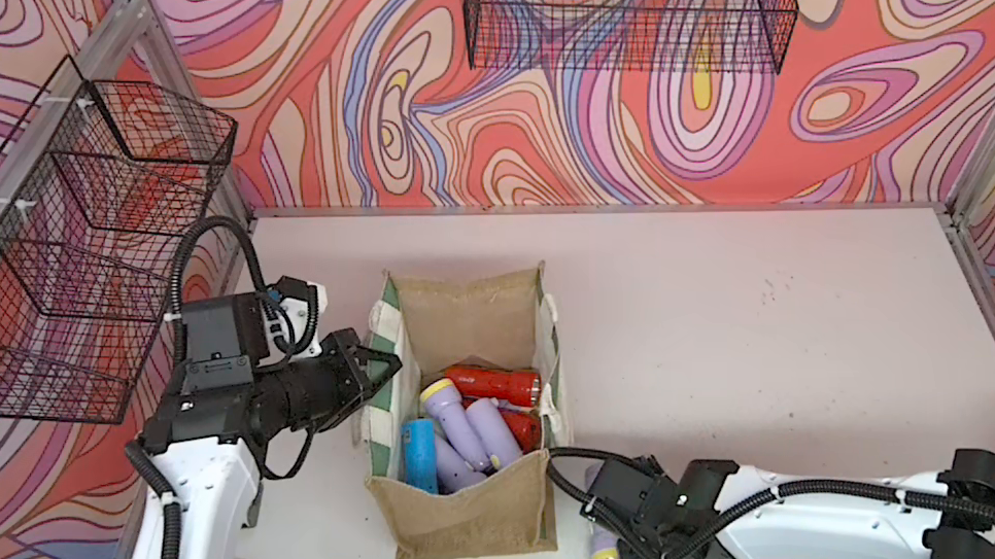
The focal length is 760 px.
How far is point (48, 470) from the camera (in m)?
0.820
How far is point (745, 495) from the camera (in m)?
0.594
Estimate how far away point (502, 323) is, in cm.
88.9
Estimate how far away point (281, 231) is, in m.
1.254
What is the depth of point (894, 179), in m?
1.237
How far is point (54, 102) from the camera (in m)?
0.805
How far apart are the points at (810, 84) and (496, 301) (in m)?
0.582
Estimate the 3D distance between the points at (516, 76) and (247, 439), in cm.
68.9
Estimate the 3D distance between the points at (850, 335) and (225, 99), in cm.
97.0
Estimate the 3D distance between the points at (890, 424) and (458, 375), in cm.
56.3
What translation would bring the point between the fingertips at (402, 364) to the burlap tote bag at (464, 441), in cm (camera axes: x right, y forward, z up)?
5.1, 10.2, -10.1
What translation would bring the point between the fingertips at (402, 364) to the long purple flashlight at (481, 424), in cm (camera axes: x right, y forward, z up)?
7.3, 9.1, -8.0
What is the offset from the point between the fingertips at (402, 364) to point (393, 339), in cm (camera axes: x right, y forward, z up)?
-1.4, 2.1, 2.6
